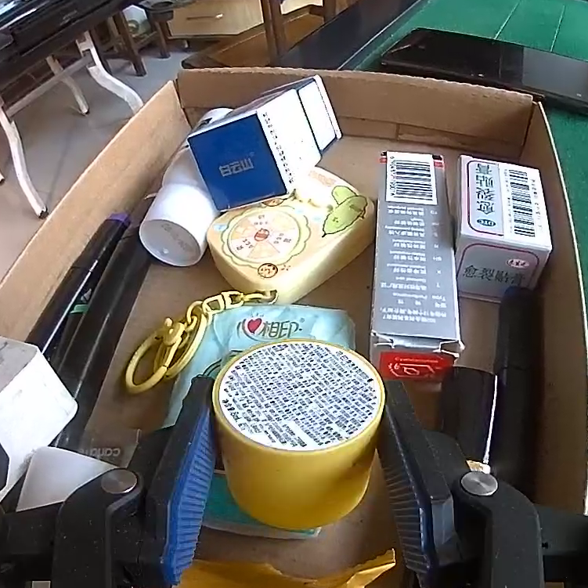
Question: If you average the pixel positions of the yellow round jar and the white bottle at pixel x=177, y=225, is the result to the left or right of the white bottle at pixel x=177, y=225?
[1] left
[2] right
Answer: 2

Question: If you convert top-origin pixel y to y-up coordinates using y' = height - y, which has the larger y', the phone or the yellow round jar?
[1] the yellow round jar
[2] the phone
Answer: 2

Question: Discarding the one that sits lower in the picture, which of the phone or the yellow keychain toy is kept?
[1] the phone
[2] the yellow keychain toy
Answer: 1

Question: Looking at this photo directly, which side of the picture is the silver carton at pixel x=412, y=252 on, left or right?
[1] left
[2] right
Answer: 2

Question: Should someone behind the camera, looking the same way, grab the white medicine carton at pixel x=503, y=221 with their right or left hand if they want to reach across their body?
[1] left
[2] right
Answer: 1

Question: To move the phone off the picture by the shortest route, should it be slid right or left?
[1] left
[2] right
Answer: 2

